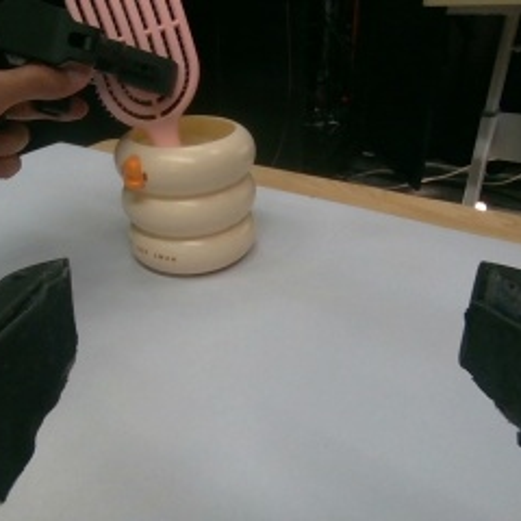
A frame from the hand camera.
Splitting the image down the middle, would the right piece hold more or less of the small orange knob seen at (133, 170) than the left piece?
Less
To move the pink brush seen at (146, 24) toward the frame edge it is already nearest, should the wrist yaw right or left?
Right
